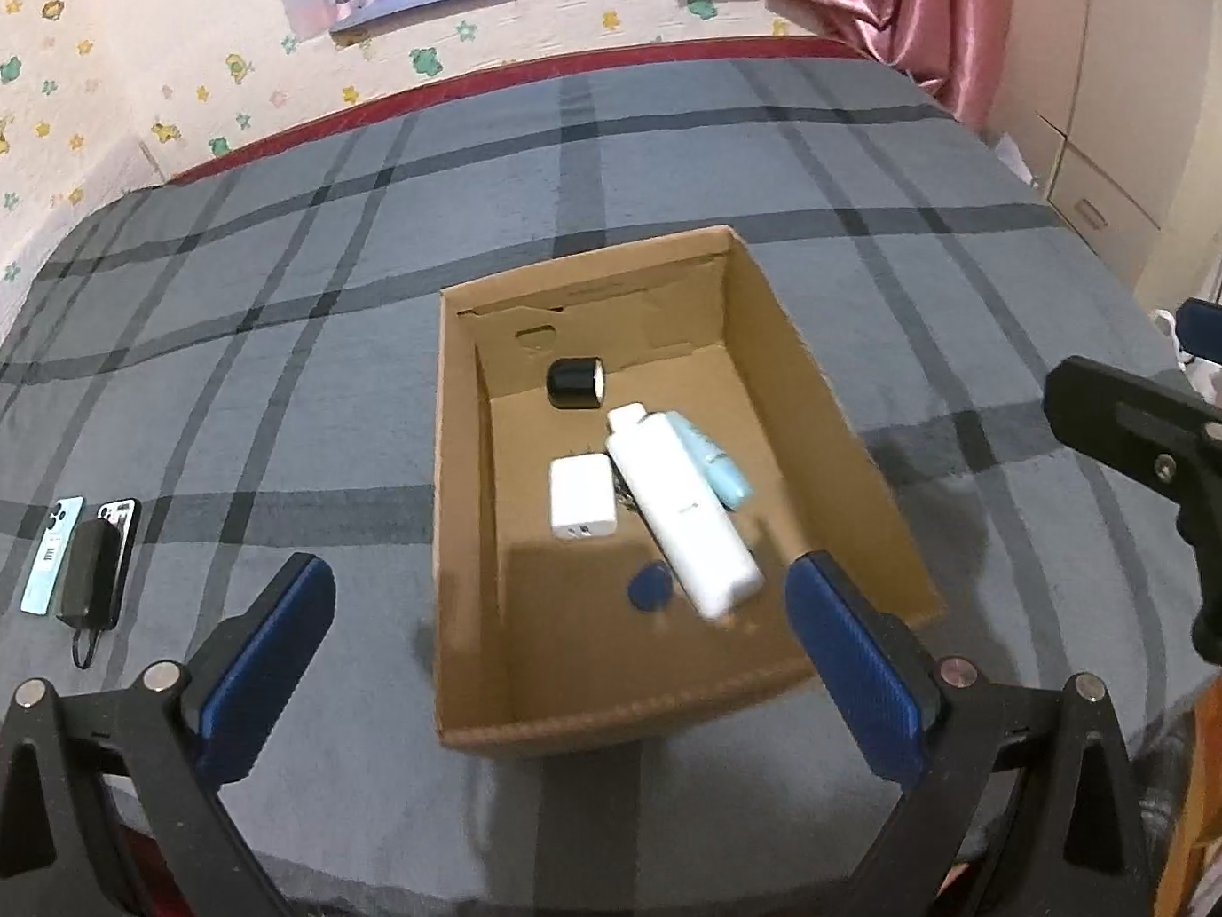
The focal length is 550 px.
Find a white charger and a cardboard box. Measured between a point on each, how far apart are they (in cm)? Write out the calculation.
White charger: at (581, 482), depth ≈ 35.6 cm
Cardboard box: at (547, 662), depth ≈ 30.7 cm
Offset in the image plane ≈ 10.8 cm
Depth offset = 35.6 - 30.7 = 4.9 cm
Distance = √(offset in the image plane² + depth offset²) = √(10.8² + 4.9²) = 11.9 cm
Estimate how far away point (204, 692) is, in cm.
6.2
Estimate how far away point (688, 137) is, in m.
0.69
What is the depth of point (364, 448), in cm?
44.7
